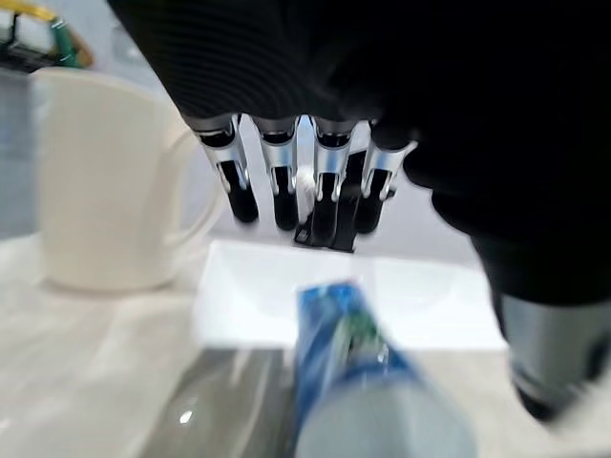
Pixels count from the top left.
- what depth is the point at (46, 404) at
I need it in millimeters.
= 133
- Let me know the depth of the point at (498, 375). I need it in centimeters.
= 22.4
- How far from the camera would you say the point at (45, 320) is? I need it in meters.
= 0.180
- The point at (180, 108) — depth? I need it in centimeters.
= 8.1
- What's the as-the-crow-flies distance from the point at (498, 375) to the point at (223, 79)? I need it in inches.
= 10.2
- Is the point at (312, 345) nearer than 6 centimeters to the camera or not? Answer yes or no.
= No.
